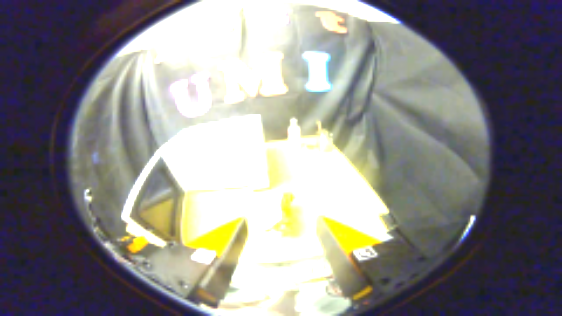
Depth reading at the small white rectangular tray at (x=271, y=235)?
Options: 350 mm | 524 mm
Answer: 350 mm
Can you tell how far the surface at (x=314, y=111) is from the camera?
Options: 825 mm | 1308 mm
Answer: 825 mm
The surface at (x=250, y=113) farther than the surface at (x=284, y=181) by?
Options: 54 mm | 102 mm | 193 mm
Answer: 193 mm
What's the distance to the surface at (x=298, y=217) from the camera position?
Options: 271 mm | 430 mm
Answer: 430 mm
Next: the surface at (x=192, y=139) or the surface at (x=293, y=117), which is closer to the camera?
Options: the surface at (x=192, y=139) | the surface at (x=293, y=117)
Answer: the surface at (x=192, y=139)
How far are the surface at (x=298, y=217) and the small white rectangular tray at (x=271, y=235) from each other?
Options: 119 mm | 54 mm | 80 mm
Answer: 119 mm
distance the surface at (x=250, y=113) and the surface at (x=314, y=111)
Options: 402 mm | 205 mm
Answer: 402 mm
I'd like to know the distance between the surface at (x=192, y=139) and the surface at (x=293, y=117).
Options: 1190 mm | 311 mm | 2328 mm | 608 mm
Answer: 608 mm
